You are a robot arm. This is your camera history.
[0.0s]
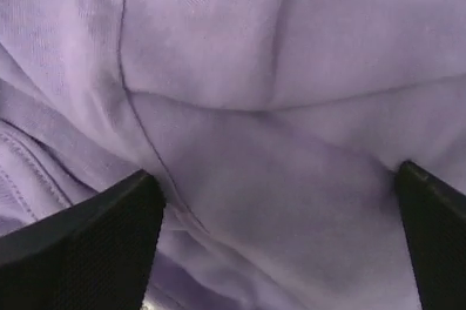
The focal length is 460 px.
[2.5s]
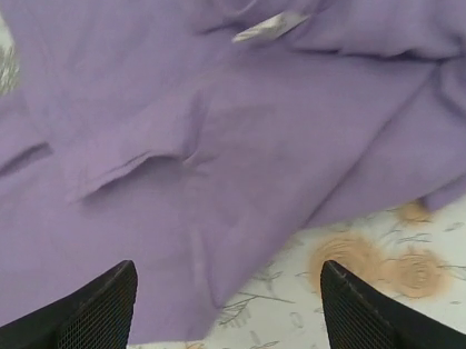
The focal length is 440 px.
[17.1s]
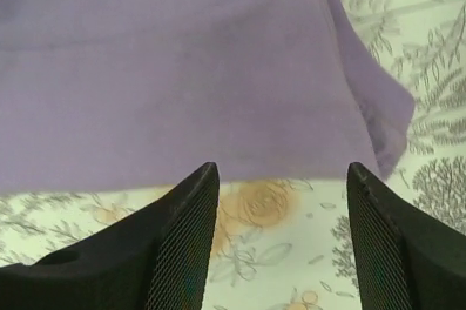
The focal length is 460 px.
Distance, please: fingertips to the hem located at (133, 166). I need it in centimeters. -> 12.2 cm
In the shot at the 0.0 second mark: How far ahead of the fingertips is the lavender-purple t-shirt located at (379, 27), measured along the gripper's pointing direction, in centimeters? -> 2.3 cm
